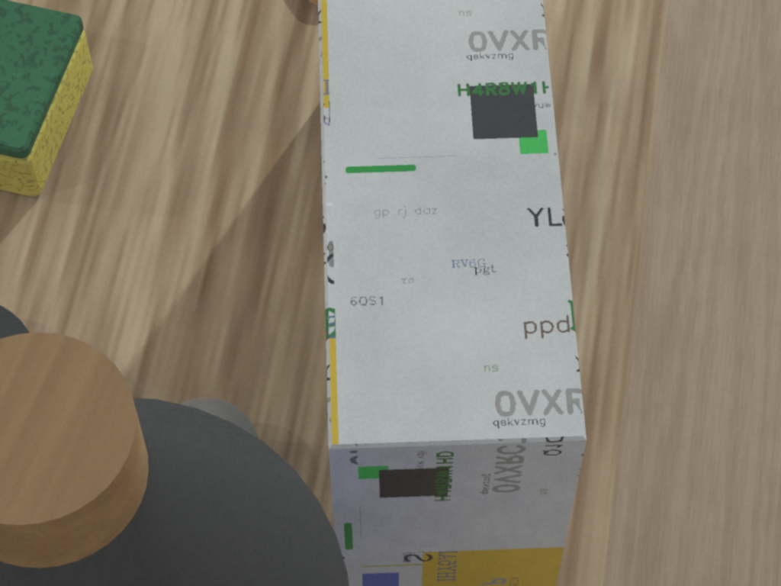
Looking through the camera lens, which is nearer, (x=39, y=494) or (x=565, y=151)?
(x=39, y=494)

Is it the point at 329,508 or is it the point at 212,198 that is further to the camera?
the point at 212,198

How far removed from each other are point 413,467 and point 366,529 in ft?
0.129

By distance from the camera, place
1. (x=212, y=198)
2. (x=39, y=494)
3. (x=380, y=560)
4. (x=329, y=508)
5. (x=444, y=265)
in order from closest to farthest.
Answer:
1. (x=39, y=494)
2. (x=444, y=265)
3. (x=380, y=560)
4. (x=329, y=508)
5. (x=212, y=198)

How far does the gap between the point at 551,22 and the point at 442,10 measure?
19.0cm

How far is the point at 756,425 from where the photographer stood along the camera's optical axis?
1.459m

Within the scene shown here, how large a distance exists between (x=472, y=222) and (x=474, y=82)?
44mm

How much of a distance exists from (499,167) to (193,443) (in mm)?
190

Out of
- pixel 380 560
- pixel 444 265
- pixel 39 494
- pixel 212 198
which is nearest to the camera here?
pixel 39 494

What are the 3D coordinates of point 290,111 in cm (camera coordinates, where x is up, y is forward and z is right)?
(6.5, 67.0, -3.6)

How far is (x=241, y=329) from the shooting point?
626 millimetres

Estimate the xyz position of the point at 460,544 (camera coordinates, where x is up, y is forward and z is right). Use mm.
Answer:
(-67, 498, 19)

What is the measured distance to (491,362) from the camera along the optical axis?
454 millimetres

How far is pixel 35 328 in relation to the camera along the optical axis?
62.6 cm

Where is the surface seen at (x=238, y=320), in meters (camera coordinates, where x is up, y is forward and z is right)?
(-0.009, 0.628, -0.051)

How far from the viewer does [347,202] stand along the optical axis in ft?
1.563

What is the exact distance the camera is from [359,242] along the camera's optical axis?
471 mm

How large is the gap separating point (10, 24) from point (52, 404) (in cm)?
41.0

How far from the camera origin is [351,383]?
1.479 ft

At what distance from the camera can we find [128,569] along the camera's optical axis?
28.1 cm

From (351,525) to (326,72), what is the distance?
4.69 inches

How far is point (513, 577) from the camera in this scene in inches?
20.47

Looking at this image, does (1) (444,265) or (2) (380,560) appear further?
(2) (380,560)
